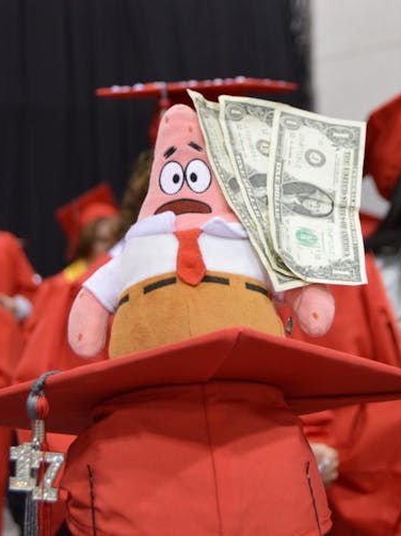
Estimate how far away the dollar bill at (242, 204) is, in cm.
153.4
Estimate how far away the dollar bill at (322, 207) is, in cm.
155.2
